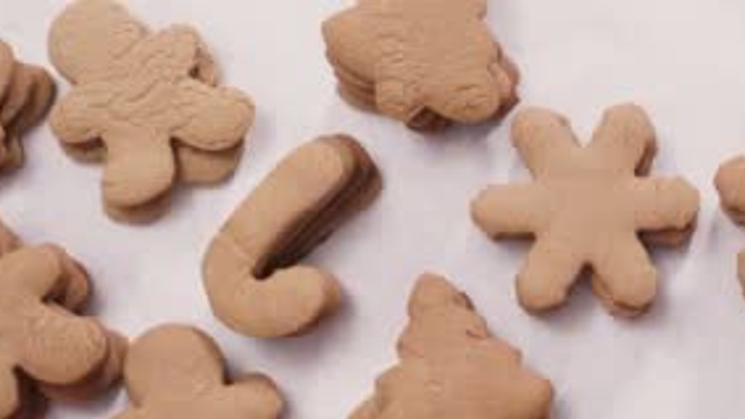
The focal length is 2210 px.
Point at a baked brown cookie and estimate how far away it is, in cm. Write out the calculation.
Position in the image: (588, 209)
Edges: (540, 109), (635, 314)
Apparent size = √((635 - 540)² + (314 - 109)²) = 226 px
Real size ≈ 8.7 cm
Distance = focal length × real size / apparent size = 2210 × 8.7 / 226 = 85.1 cm
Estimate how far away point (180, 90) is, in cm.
86.7
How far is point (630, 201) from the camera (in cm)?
84.9
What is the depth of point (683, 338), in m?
0.867
